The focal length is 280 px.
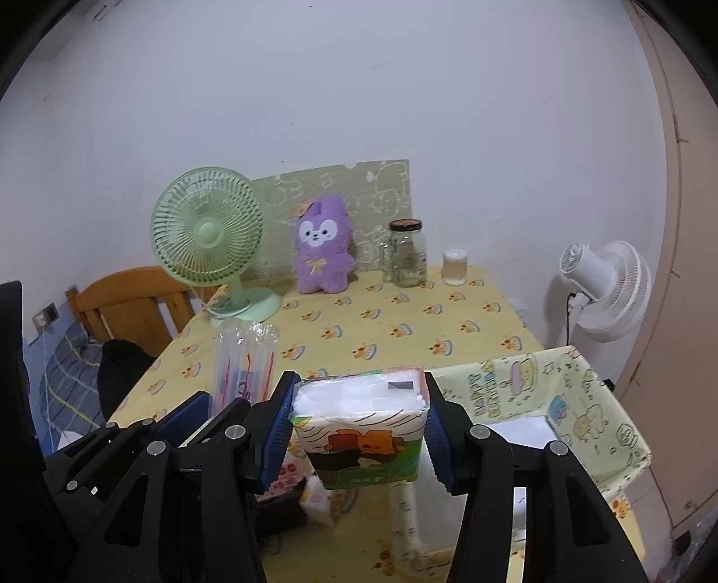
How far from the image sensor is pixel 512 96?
468 millimetres

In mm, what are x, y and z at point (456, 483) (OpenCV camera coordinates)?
(29, 50, 64)

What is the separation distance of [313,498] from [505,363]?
0.663 ft

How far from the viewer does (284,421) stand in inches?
3.68

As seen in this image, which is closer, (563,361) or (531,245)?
(563,361)

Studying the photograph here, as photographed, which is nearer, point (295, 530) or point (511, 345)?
point (295, 530)

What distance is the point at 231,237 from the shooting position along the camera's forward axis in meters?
0.438

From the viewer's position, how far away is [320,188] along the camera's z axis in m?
0.632

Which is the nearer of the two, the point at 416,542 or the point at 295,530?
the point at 416,542

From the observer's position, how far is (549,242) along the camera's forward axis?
0.651m

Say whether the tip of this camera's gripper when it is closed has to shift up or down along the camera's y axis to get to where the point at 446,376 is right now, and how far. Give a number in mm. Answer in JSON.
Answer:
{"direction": "down", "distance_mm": 22}

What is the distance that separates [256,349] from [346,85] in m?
0.653

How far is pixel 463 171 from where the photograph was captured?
58.9 centimetres

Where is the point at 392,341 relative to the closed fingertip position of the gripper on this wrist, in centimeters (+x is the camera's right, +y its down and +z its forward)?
(5.6, 1.5, 31.4)

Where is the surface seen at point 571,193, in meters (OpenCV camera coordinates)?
(0.624, -0.335, 0.572)

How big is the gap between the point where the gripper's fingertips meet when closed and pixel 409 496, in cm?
8.0

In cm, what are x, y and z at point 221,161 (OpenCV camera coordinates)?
(-35.7, -38.9, 59.1)

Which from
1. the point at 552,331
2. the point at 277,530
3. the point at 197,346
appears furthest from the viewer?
the point at 552,331

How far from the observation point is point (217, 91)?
489 millimetres

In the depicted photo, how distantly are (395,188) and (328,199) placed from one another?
0.537 ft

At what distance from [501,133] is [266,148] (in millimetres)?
597

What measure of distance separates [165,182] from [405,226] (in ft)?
2.284

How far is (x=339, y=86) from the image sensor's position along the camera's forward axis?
501mm

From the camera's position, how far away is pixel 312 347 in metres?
0.453

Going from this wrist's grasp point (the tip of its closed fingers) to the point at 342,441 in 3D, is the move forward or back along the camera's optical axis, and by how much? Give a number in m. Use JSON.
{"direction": "back", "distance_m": 0.028}

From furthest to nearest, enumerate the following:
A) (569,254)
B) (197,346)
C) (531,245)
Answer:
(531,245) > (569,254) > (197,346)
